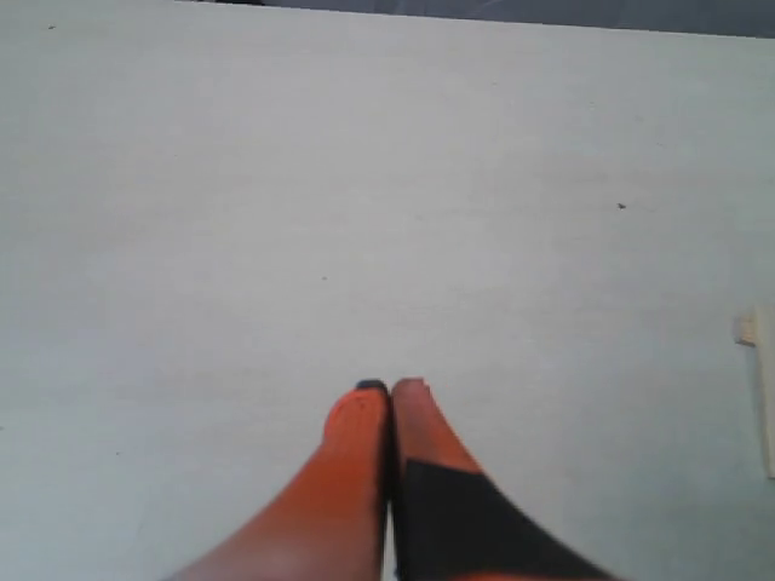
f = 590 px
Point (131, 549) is 0.0 inches above the table.
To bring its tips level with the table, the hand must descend 8.9 inches.
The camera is 13.6 inches above the table.
